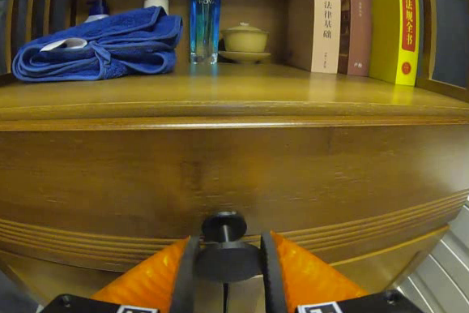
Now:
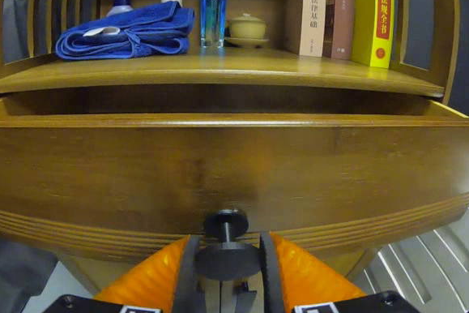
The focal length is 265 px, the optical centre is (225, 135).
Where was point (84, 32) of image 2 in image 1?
[42, 46]
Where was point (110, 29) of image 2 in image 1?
[74, 42]
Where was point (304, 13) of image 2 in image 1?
[316, 20]
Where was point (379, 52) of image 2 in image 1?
[405, 67]
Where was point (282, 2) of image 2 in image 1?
[284, 9]
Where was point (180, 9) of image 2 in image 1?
[164, 16]
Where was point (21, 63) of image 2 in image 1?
out of view
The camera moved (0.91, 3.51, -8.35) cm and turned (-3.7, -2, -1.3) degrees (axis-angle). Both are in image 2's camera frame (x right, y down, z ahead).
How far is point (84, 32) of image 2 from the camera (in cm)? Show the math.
Match in image 1: (42, 46)
Lens distortion: too large to triangulate
Depth by eye ≈ 30.3 cm
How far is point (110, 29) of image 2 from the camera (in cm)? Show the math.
Match in image 1: (74, 42)
Lens distortion: too large to triangulate
Depth by eye ≈ 31.5 cm
